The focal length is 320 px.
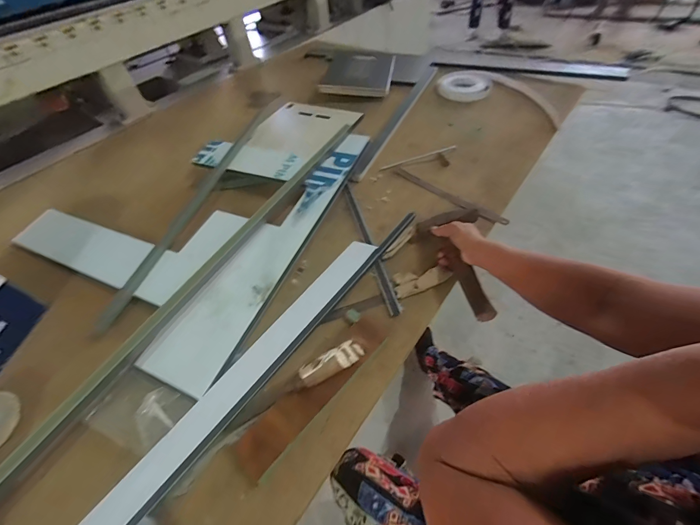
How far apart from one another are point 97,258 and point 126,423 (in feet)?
1.279

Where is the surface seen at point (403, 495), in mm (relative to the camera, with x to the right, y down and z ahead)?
(79, 346, 468)

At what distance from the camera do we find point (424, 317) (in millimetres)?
552

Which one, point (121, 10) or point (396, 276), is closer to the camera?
point (396, 276)

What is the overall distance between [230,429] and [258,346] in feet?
0.410

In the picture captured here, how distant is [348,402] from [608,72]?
5.020ft

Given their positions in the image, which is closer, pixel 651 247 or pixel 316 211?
pixel 316 211

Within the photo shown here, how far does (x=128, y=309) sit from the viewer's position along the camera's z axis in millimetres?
600

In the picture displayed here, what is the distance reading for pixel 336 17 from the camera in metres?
1.798

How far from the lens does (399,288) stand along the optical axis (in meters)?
0.582

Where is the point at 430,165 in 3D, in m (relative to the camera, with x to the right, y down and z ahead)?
(0.213, -0.255, 0.832)

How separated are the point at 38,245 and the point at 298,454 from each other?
2.480ft

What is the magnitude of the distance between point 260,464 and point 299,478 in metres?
0.058

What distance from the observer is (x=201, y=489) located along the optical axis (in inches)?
16.55

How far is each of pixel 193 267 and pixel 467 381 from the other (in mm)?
654

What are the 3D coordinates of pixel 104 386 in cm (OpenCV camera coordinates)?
(-39.1, 19.8, 50.3)

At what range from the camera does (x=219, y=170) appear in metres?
0.850

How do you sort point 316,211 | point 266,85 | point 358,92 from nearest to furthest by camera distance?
point 316,211 → point 358,92 → point 266,85

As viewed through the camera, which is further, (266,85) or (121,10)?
(266,85)

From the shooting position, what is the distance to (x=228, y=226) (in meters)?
0.696

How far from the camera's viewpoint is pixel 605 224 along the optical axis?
4.713 ft

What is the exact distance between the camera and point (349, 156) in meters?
0.765

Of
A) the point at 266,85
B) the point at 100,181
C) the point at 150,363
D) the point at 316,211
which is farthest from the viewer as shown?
the point at 266,85
